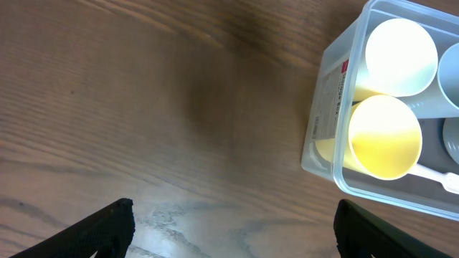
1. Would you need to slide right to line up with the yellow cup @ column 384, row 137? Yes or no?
Yes.
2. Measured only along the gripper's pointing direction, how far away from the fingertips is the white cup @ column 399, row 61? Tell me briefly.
Around 6.2 inches forward.
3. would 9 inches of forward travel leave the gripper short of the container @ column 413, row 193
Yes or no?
No.
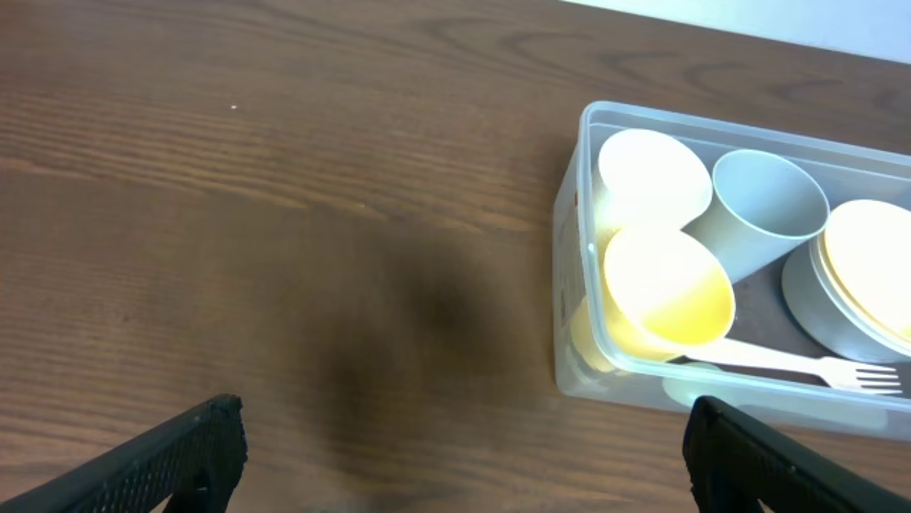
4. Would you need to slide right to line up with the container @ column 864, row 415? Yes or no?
Yes.
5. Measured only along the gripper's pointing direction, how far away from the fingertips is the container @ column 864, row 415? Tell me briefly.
Around 4.9 inches forward.
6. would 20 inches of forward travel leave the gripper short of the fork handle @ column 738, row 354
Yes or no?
No.
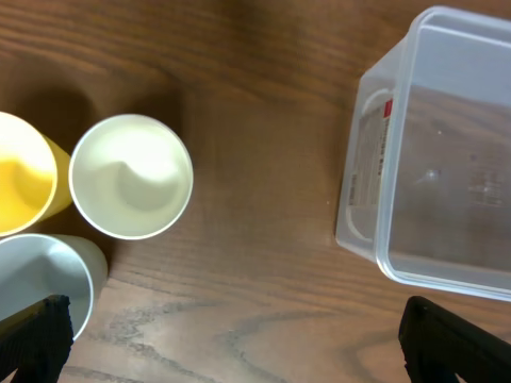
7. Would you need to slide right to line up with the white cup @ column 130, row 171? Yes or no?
No.
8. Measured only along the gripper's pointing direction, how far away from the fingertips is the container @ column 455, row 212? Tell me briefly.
Around 8.6 inches forward.
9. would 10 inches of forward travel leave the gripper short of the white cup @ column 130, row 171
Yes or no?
No.
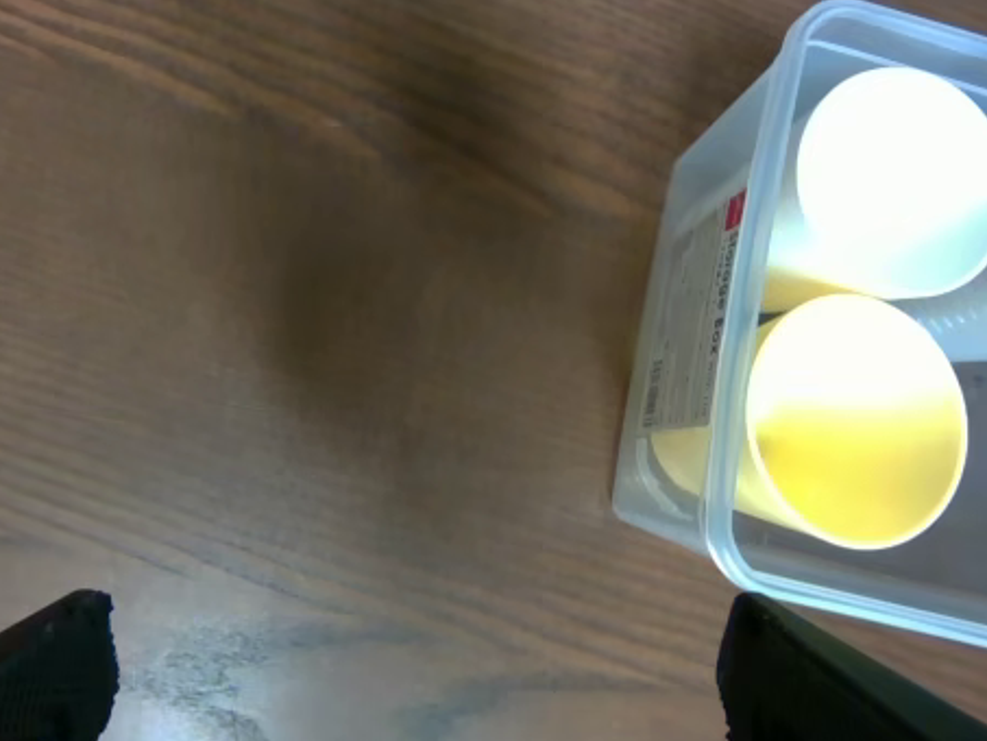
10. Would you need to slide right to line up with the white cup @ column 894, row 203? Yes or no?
Yes.
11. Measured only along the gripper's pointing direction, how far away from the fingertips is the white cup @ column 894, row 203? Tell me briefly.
Around 6.3 inches forward.
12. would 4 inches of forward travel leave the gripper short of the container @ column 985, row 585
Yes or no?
Yes.
